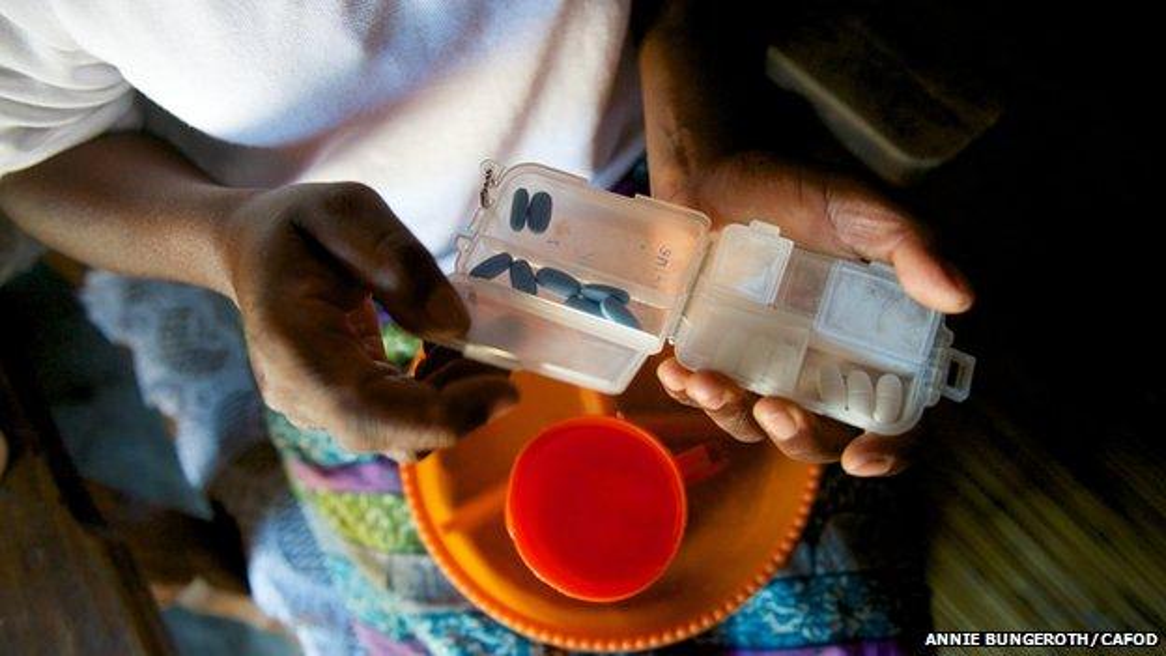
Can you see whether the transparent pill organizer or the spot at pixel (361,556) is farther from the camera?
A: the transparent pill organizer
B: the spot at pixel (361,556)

B

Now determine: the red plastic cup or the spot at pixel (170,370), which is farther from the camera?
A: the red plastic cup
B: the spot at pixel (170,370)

B

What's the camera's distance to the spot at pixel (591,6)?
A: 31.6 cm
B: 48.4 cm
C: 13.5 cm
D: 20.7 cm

B

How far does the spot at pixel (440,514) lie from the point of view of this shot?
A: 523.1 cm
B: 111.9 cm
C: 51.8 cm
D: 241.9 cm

C

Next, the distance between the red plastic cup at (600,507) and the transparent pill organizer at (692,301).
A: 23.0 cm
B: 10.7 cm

B

